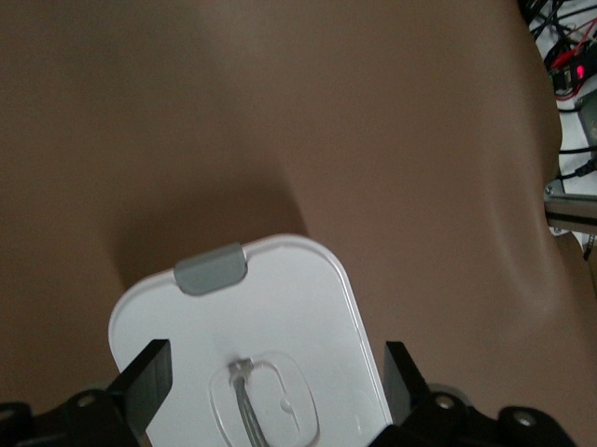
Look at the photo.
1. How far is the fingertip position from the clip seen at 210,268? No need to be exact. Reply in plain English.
The distance separating the clip seen at 210,268 from the fingertips is 19 cm.
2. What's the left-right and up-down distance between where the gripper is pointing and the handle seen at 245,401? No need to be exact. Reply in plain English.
Aligning the claw with the handle seen at 245,401 in the gripper frame takes 5 cm to the left and 14 cm down.
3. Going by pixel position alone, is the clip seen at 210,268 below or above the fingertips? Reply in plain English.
The clip seen at 210,268 appears above the fingertips in the camera image.
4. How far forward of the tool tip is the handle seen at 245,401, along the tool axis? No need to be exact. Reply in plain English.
Measured along the approach axis, the fingertips are short of the handle seen at 245,401 by 20 cm.
